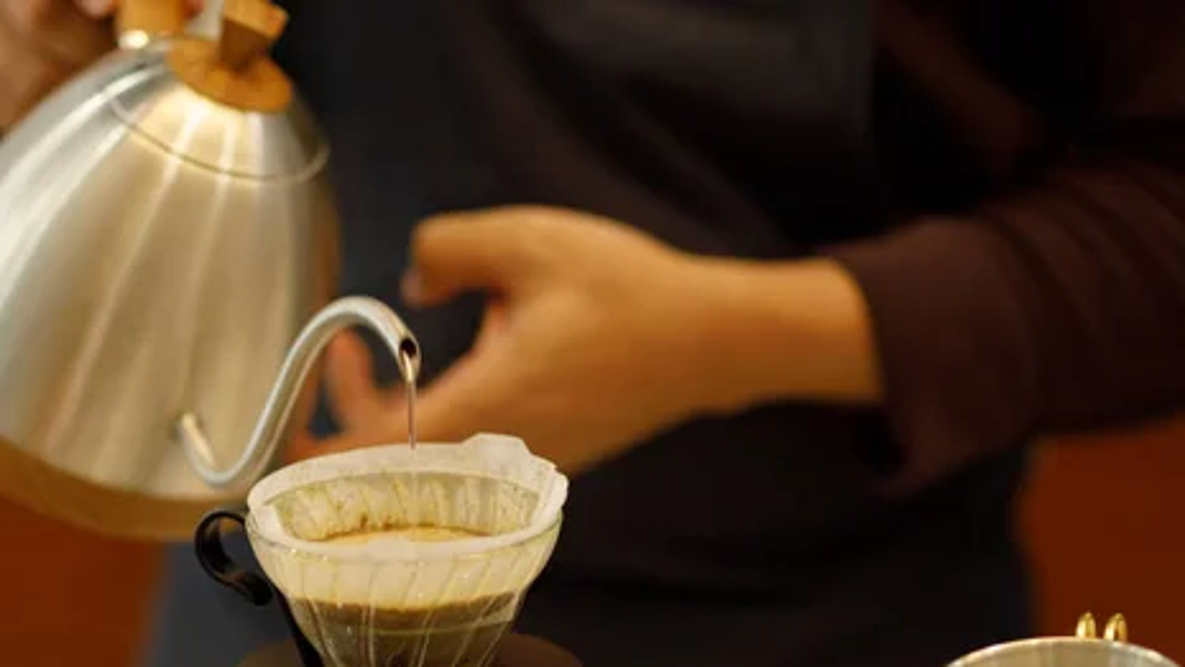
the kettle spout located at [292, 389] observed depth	1.3 meters
